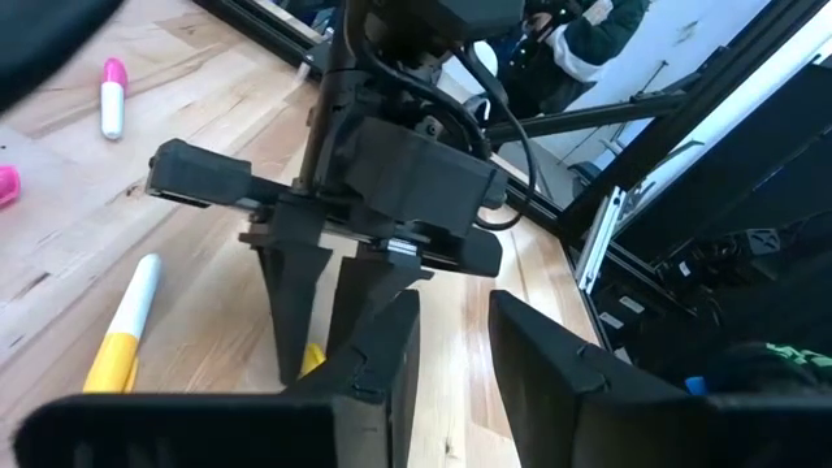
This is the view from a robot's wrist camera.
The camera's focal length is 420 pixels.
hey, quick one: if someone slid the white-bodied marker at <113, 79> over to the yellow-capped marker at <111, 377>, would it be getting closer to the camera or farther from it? Closer
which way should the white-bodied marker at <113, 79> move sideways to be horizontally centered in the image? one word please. Right
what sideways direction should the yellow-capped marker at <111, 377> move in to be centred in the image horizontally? Right
